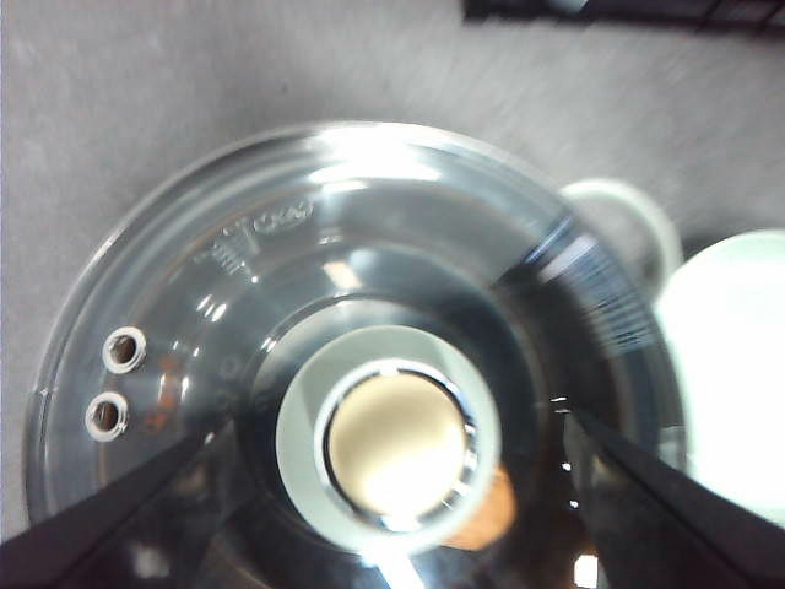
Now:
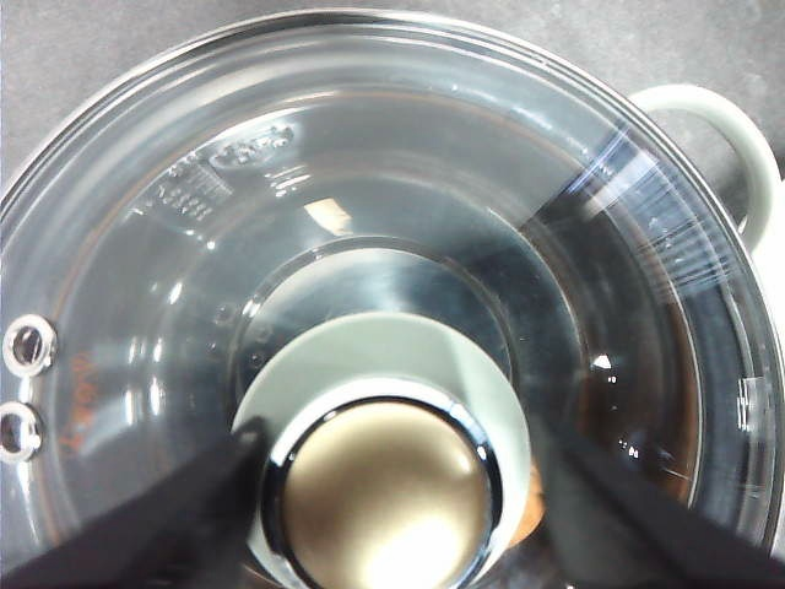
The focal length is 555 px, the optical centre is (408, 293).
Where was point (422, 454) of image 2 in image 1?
[419, 405]
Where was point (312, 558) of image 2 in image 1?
[343, 474]
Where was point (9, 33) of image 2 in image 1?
[65, 121]
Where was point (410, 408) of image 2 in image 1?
[411, 374]
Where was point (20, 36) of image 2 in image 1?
[75, 124]
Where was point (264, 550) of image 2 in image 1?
[308, 476]
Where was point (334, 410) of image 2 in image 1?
[361, 374]
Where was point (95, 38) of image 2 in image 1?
[140, 129]
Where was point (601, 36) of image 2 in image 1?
[548, 143]
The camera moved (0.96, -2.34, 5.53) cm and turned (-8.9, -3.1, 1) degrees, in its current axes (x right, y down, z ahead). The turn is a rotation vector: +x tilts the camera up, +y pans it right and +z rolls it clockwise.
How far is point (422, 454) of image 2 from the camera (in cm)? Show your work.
Match in image 1: (419, 405)
Lens distortion: small
Without the rotation = (419, 405) rotated by (8.9, 3.1, -1) degrees = (450, 317)
Parallax in y = 317 - 454 = -137 px
Pixels from centre = 317 - 293 = 24 px
Depth = (focal length * move down - pixels from centre * move ahead) / parallax = (555 * (-2.34) - 24 * 5.53) / (-137) = (-1298.7 - 132.72) / (-137) = -1431.42 / (-137) = 10.4 cm
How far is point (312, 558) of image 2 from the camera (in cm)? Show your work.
Match in image 1: (343, 474)
Lens distortion: small
Without the rotation = (343, 474) rotated by (8.9, 3.1, -1) degrees = (377, 383)
Parallax in y = 383 - 558 = -175 px
Pixels from centre = 383 - 293 = 90 px
Depth = (focal length * move down - pixels from centre * move ahead) / parallax = (555 * (-2.34) - 90 * 5.53) / (-175) = (-1298.7 - 497.7) / (-175) = -1796.4 / (-175) = 10.3 cm
